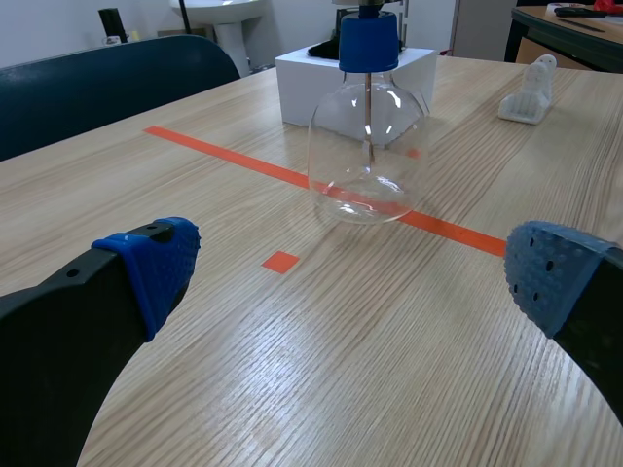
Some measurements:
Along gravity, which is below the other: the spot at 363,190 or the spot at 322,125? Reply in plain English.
The spot at 363,190 is lower.

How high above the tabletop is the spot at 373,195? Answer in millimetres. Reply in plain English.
It's 36 mm up.

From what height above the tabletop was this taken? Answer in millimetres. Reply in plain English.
The camera is at 173 mm.

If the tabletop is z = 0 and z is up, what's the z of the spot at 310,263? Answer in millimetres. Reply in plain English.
It's 0 mm up.

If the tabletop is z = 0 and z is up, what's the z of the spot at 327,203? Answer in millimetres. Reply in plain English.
It's 23 mm up.

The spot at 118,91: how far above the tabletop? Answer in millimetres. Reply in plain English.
It's 22 mm up.

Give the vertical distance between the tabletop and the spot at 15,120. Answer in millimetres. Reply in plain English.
It's 21 mm up.

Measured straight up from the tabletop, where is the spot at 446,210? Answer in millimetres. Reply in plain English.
It's 0 mm up.

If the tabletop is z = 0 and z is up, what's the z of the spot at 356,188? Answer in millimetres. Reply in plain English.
It's 41 mm up.

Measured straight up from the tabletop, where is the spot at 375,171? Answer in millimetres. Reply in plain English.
It's 53 mm up.

